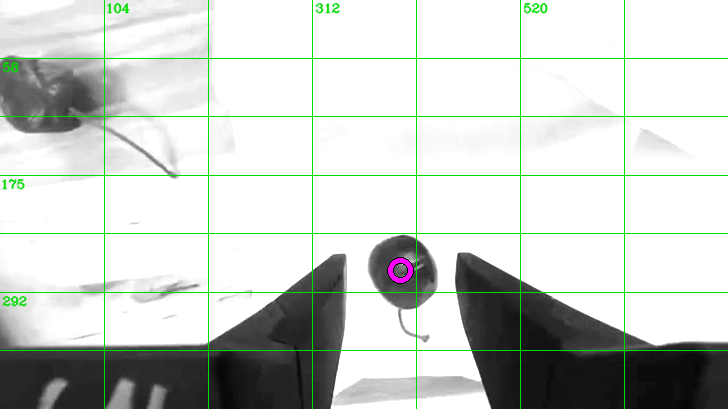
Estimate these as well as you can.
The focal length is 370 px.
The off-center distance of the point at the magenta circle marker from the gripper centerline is 0.1 cm left.
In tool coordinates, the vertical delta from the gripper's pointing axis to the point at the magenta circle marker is 0.5 cm down.
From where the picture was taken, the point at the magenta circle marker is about 11.7 cm away.
